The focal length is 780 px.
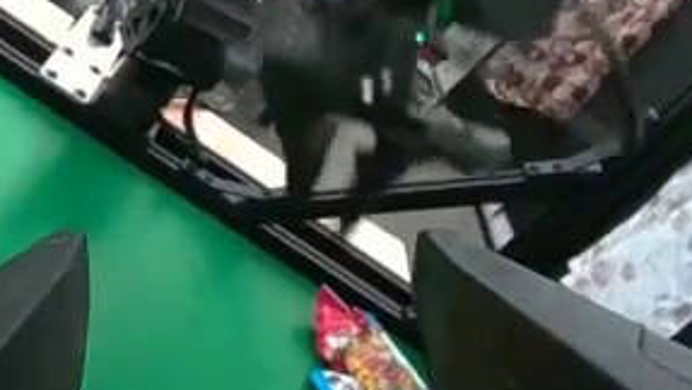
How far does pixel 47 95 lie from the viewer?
630 mm

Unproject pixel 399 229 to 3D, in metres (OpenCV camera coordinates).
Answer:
(0.053, 0.037, 0.899)

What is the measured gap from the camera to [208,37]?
0.61m

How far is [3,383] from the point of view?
6.7cm

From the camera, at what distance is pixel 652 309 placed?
2917 millimetres

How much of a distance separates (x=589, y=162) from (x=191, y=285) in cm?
34.2

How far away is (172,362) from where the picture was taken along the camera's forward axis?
1.720 ft

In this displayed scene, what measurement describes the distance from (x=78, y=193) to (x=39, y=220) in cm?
5.6

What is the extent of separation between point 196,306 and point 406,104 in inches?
9.25

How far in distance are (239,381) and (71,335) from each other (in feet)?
1.58

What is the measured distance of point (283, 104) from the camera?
0.48 metres

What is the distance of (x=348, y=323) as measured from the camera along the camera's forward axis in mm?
694

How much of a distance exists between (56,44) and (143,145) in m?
0.13

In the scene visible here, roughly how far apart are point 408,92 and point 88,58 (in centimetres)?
36.3

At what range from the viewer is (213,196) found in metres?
0.69

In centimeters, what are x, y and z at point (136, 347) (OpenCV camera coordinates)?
(-13.9, 10.2, 50.9)

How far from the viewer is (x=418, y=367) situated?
29.11 inches

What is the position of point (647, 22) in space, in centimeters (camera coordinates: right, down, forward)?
(131.4, -78.0, 375.3)
